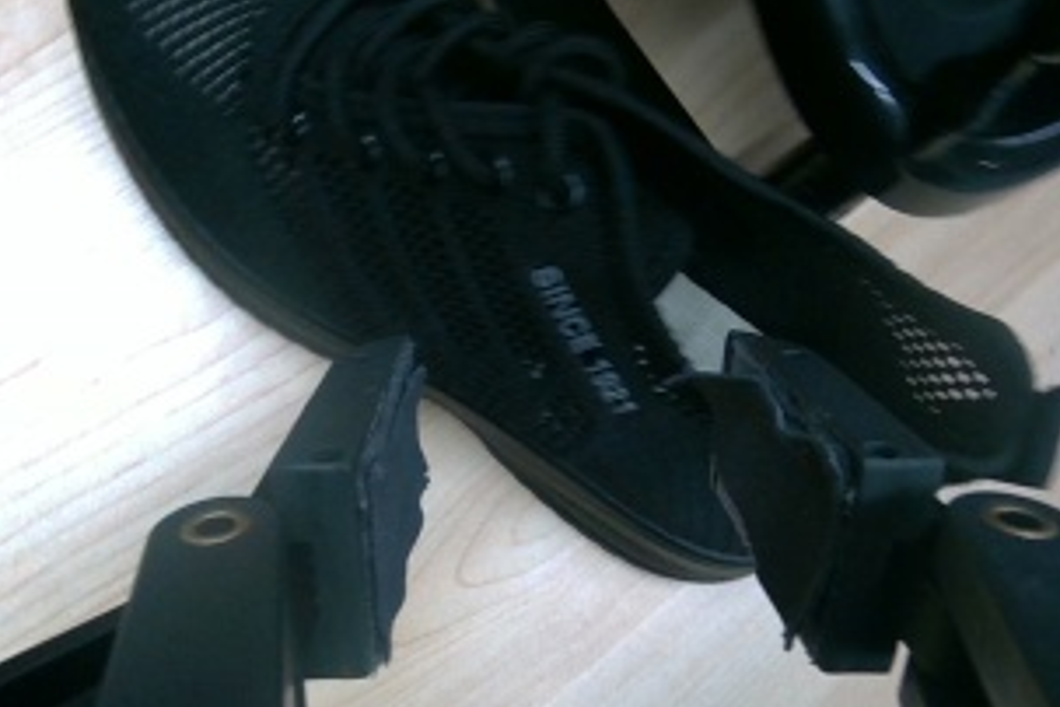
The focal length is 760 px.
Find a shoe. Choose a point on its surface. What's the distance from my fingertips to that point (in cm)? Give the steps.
Where the fingertips would meet: pixel (548, 373), depth ≈ 10.8 cm
Shoe: pixel (414, 176), depth ≈ 17.9 cm
Ahead = object depth − fingertip depth = 17.9 − 10.8 = 7.1 cm
Right of the fingertips ≈ -2.8 cm
Down from the fingertips ≈ -4.9 cm
Distance = √(ahead² + right² + down²) = √(7.1² + (-2.8)² + (-4.9)²) = 9.1 cm
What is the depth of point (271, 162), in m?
0.192
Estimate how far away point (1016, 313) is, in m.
0.295
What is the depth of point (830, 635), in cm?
8.4
